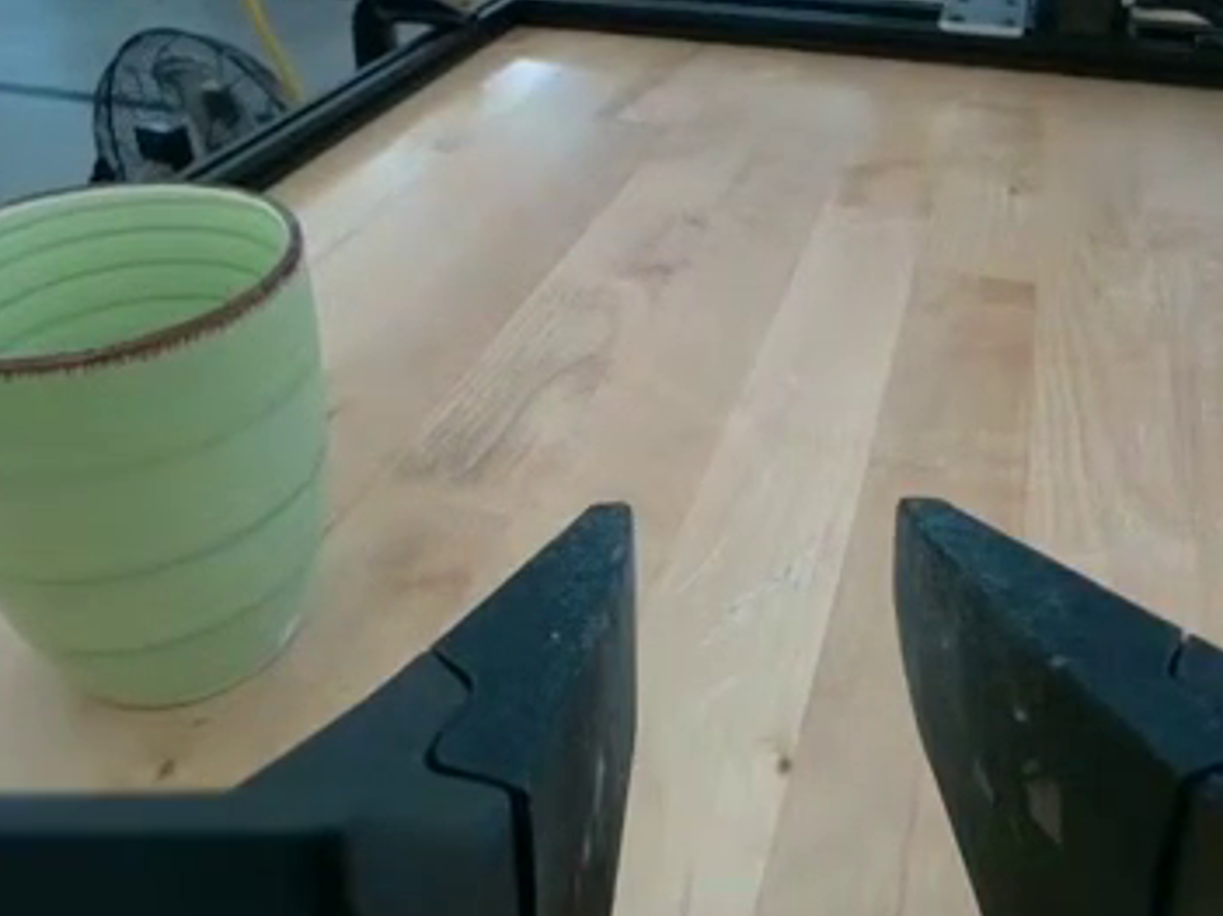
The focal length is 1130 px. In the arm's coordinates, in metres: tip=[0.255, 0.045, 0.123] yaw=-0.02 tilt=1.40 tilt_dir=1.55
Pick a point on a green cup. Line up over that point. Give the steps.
Green cup: at (175, 555)
Where the gripper would land: below the picture
Gap right in the picture ≈ -0.110 m
Gap up in the picture ≈ 0.096 m
Picture right, in the arm's axes = (cos(yaw), sin(yaw)) = (cos(-0.02), sin(-0.02)) = (1.000, -0.020)
Picture up, in the arm's axes = (-sin(yaw), cos(yaw)) = (0.020, 1.000)
Move = gap right · picture right + gap up · picture up = -0.110 · (1.000, -0.020) + 0.096 · (0.020, 1.000) = (-0.108, 0.098) m
Goal = tip + move = (0.255, 0.045) + (-0.108, 0.098) = (0.147, 0.143) m
Distance to move = √((-0.108)² + 0.098²) = 0.146 m
Lined up already (within 0.02 m)? 0.146 ≥ 0.02, so no
